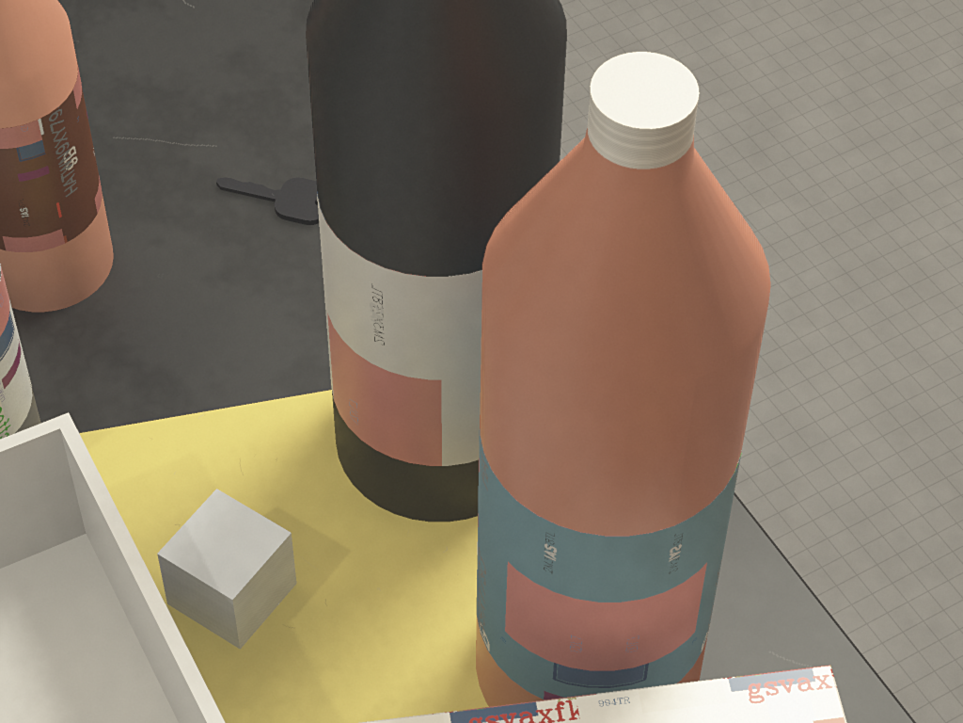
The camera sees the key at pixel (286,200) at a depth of 973 mm.
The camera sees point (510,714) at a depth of 718 mm.
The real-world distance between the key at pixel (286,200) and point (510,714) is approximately 335 mm.
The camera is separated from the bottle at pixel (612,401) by 624 mm.
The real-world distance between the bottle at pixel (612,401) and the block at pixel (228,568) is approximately 240 mm.
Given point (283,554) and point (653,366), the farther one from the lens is point (283,554).
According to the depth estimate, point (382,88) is 684 mm from the camera.
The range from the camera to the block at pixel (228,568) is 810 mm.
